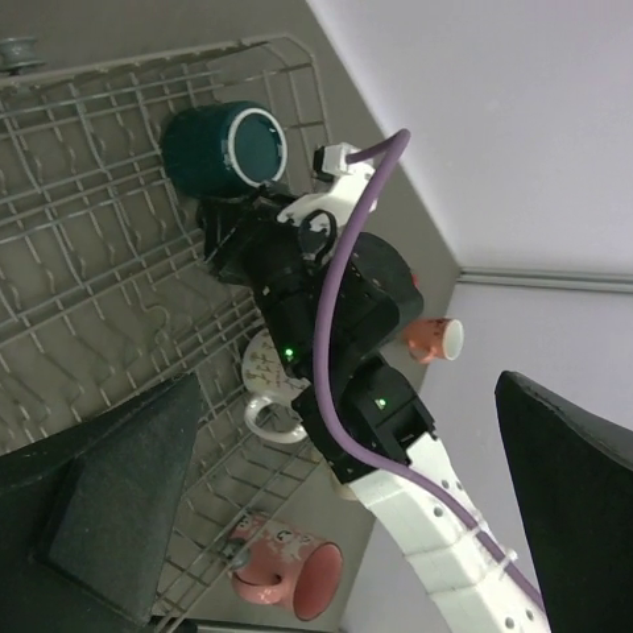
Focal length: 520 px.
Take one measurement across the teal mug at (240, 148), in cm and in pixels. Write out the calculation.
Physical size ≈ 11.9 cm
Edges: (162, 160), (286, 141)
Size in the image = √((286 - 162)² + (160 - 141)²) = 125 px
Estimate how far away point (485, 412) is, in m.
0.961
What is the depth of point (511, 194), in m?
0.863
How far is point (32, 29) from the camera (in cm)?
39.5
